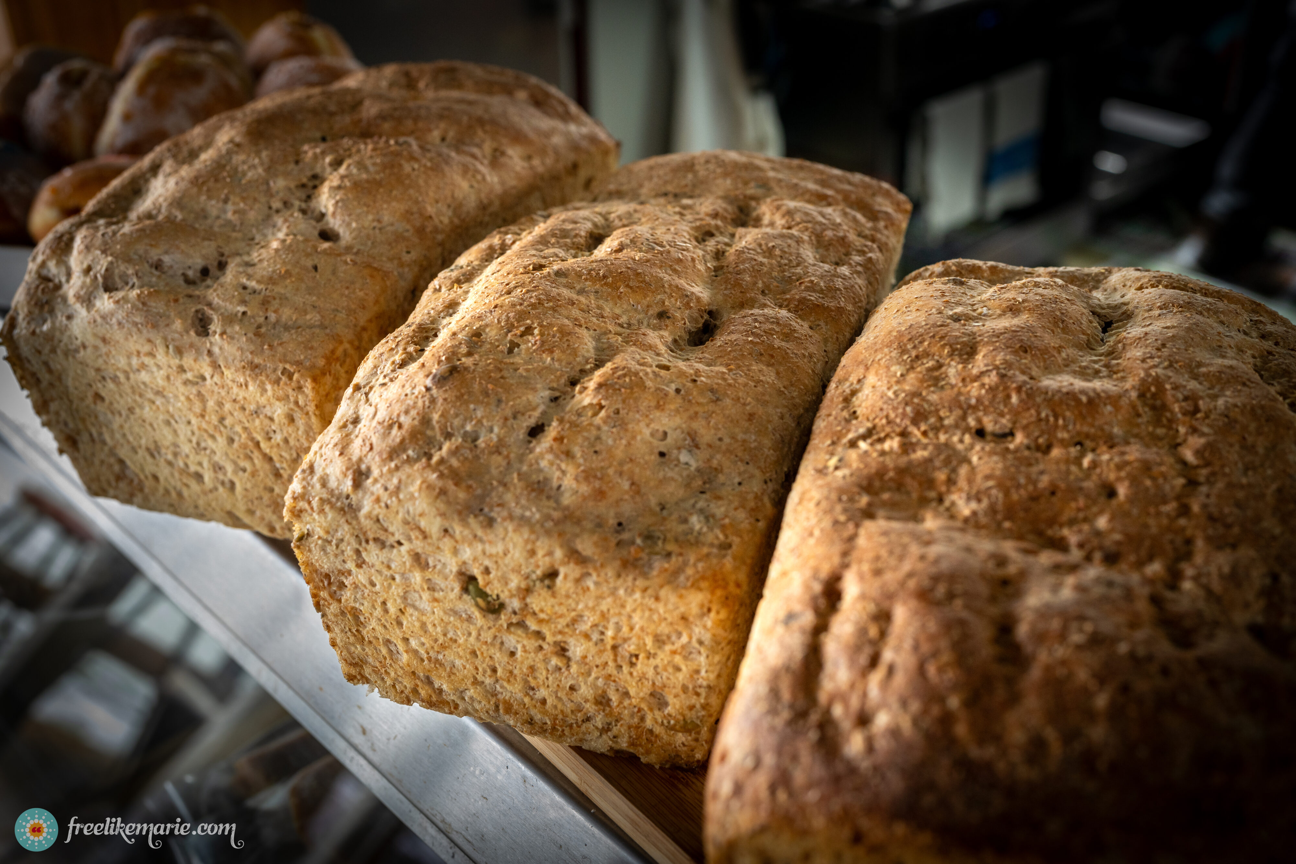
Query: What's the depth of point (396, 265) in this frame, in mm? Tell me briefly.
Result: About 462 mm from the camera.
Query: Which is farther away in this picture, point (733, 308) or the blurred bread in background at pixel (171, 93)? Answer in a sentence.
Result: The blurred bread in background at pixel (171, 93) is the farther one.
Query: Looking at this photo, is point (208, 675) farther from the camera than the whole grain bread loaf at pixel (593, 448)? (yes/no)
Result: yes
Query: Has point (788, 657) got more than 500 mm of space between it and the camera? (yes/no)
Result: no
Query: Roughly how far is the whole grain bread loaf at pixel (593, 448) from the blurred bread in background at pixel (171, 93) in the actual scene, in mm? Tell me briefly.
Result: approx 371 mm
